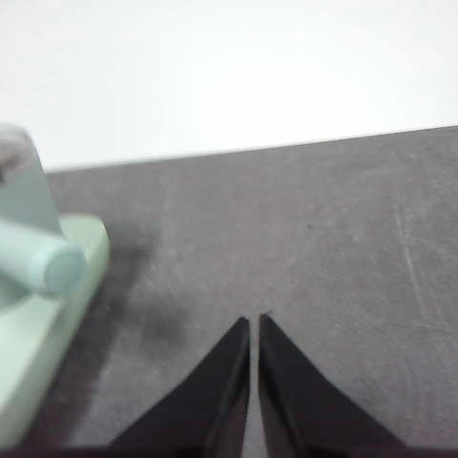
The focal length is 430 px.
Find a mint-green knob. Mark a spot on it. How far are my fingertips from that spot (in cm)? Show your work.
Where the fingertips would meet: pixel (255, 330), depth ≈ 12.3 cm
Mint-green knob: pixel (31, 255), depth ≈ 22.5 cm
Ahead = object depth - fingertip depth = 22.5 - 12.3 = 10.2 cm
Right of the fingertips ≈ -11.6 cm
Down from the fingertips ≈ -1.5 cm
Total distance = √(ahead² + right² + down²) = √(10.2² + (-11.6)² + (-1.5)²) = 15.5 cm
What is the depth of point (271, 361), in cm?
9.4
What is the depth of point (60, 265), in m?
0.224
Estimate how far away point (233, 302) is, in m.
0.366
